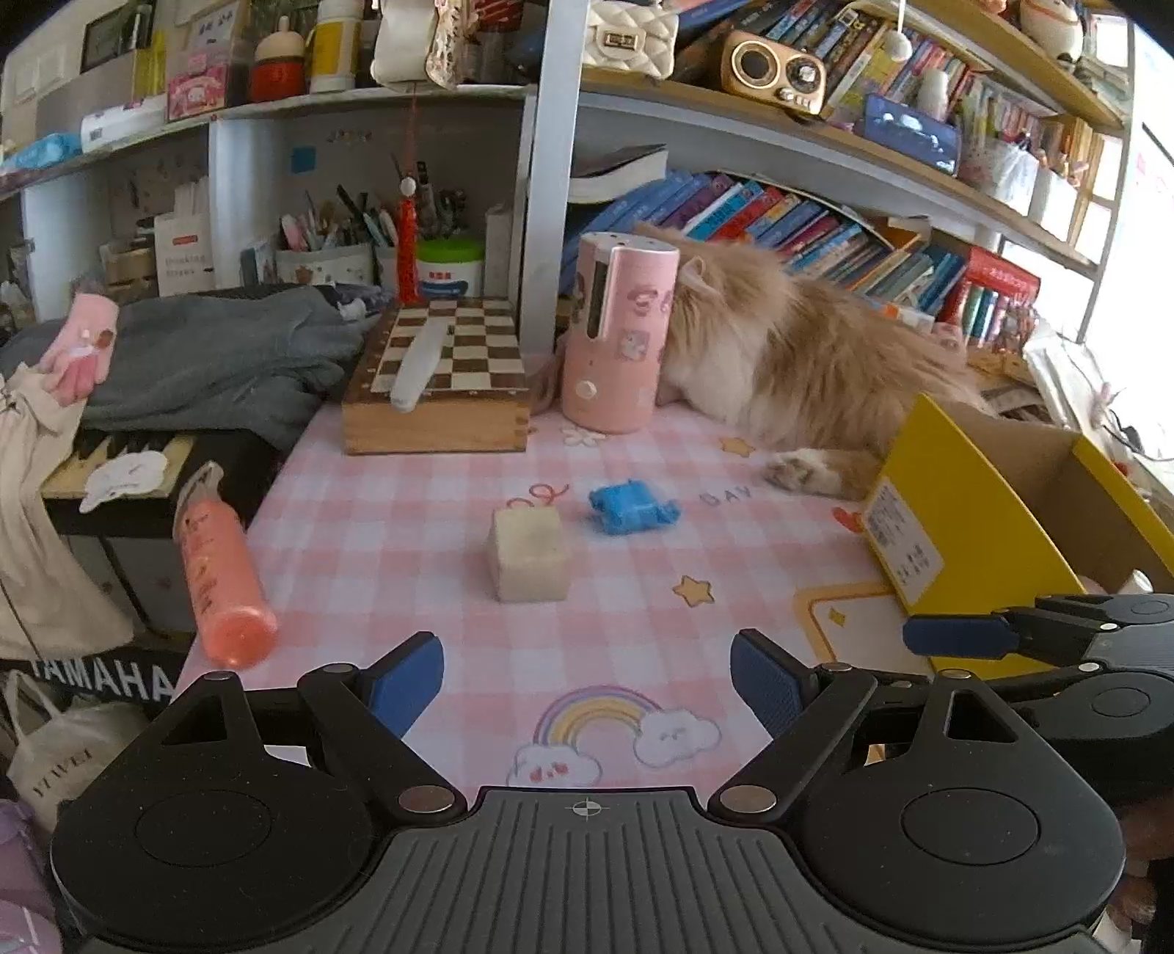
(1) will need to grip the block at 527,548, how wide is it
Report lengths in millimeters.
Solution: 43 mm
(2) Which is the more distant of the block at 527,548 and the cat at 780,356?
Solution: the cat
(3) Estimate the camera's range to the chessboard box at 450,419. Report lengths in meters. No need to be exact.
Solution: 0.40 m
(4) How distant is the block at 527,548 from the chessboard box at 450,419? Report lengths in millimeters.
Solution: 149 mm
